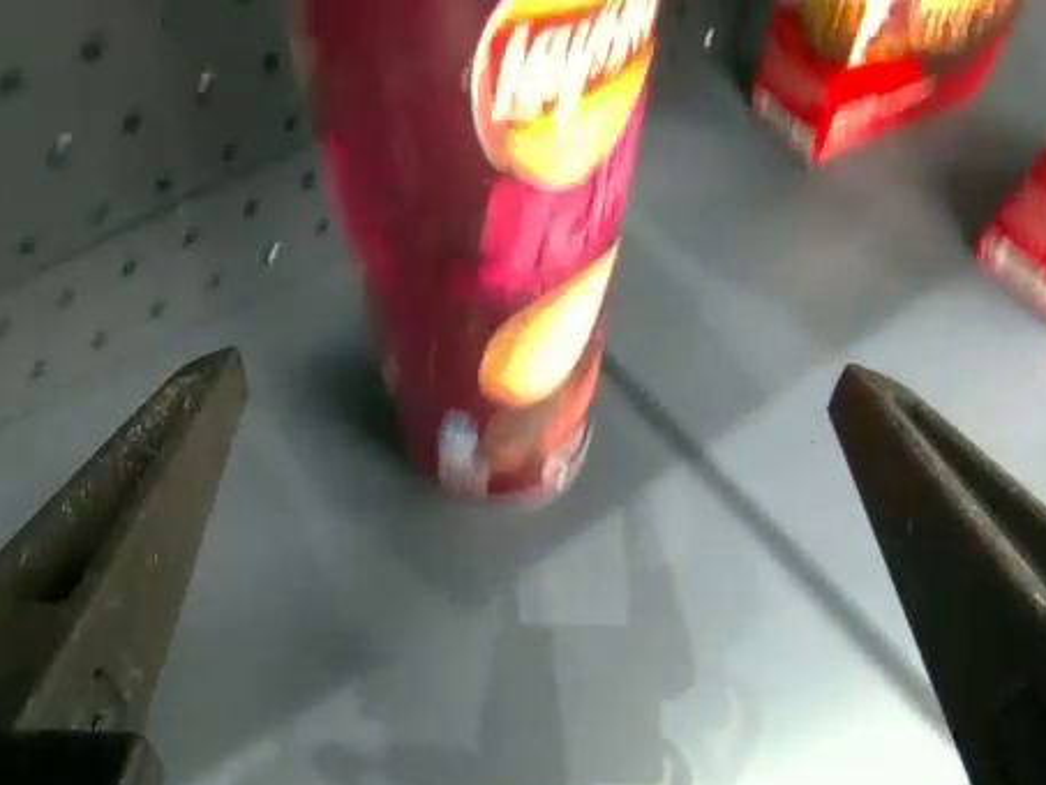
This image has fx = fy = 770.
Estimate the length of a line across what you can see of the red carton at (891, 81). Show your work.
Actual span ≈ 9.6 cm
Edge pixels: (756, 81), (982, 81)
Span in pixels = 982 − 756 = 226 px
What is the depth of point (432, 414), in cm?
19.9
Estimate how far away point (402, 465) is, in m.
0.260
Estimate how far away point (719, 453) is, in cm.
24.7
